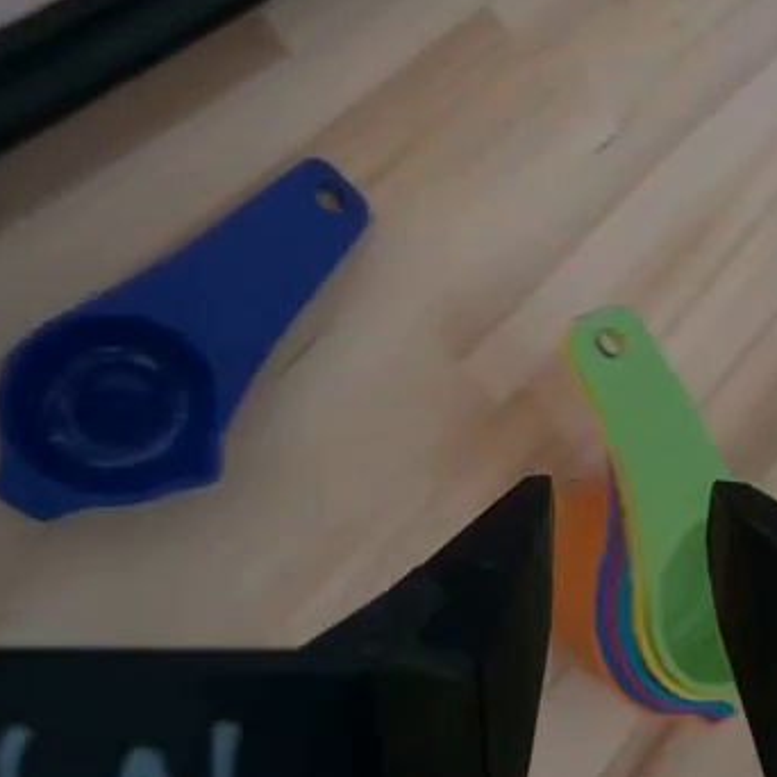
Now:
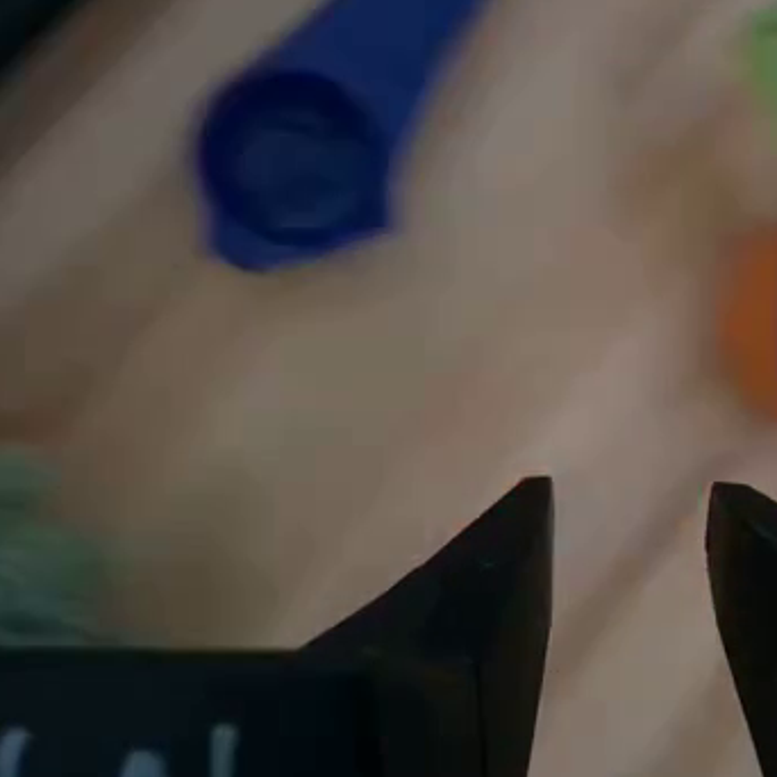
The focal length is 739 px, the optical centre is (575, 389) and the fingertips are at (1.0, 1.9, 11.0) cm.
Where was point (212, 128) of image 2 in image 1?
[20, 366]
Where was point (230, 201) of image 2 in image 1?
[30, 441]
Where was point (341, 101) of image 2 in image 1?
[181, 348]
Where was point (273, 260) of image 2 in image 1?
[71, 508]
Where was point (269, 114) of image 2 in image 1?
[97, 354]
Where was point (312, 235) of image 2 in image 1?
[125, 479]
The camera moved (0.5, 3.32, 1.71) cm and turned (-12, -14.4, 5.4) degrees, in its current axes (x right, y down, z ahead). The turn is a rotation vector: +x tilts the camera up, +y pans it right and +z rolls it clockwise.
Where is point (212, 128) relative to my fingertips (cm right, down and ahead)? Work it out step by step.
Same point in image 1: (20, 366)
Lens distortion: small
With the camera's turn undone = (20, 366) rotated by (12, 14.4, -5.4) degrees = (255, 260)
Disparity in y = 260 − 128 = 132 px
Pixels from centre = 260 − 389 = -129 px
Depth = (focal length × move down − pixels from centre × move ahead) ÷ disparity = (739 × 3.32 − (-129) × 1.71) ÷ 132 = (2453.48 − (-220.59)) ÷ 132 = 2674.07 ÷ 132 = 20.3 cm
Right of the camera ≈ -10.2 cm
Down from the camera ≈ -7.2 cm
From the fingertips = (right, down, depth) − fingertips = (-10.2, -7.2, 20.3) − (1.0, 1.9, 11.0) = (-11.2, -9.1, 9.3) cm
Between the fingers? no
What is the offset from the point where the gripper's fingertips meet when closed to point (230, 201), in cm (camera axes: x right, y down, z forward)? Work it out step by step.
Same point in image 1: (30, 441)
Lens distortion: small
With the camera's turn undone = (30, 441) rotated by (12, 14.4, -5.4) degrees = (275, 325)
Disparity in y = 325 − 201 = 124 px
Pixels from centre = 325 − 389 = -64 px
Depth = (focal length × move down − pixels from centre × move ahead) ÷ disparity = (739 × 3.32 − (-64) × 1.71) ÷ 124 = (2453.48 − (-109.44)) ÷ 124 = 2562.92 ÷ 124 = 20.7 cm
Right of the camera = (x − centre x) × depth ÷ focal length = (230 − 575) × 20.7 ÷ 739 = -9.7 cm
Down from the camera = (y − centre y) × depth ÷ focal length = (201 − 389) × 20.7 ÷ 739 = -5.3 cm
From the fingertips = (right, down, depth) − fingertips = (-9.7, -5.3, 20.7) − (1.0, 1.9, 11.0) = (-10.7, -7.2, 9.7) cm
Between the fingers? no
